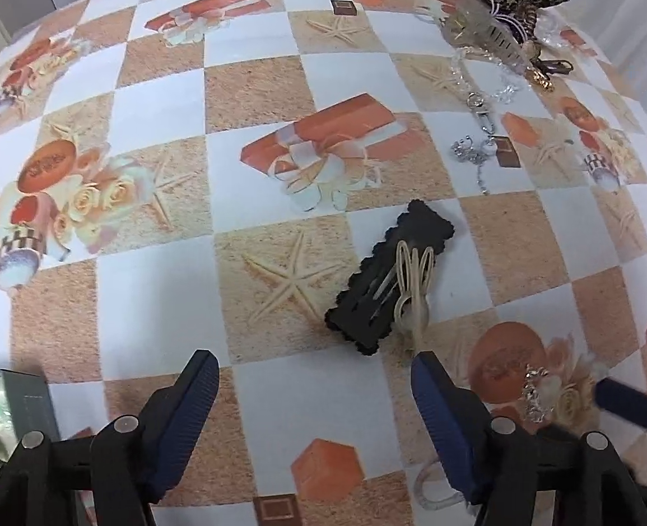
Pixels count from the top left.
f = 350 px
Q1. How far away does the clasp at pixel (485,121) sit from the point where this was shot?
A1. about 8.2 inches

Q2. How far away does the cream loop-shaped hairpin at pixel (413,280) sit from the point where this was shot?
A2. about 6.1 inches

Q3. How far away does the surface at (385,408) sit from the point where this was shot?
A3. about 5.7 inches

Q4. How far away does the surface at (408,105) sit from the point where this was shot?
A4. about 8.0 inches

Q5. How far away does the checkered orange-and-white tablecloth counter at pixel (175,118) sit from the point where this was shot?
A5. about 7.2 inches

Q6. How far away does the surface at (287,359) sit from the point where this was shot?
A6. about 5.8 inches

